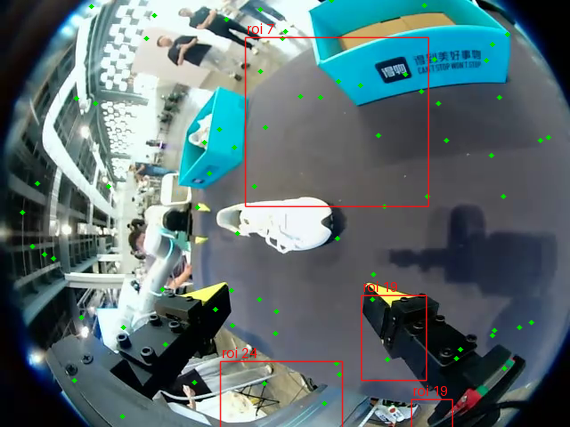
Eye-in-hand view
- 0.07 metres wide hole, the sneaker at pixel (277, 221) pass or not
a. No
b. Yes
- a.
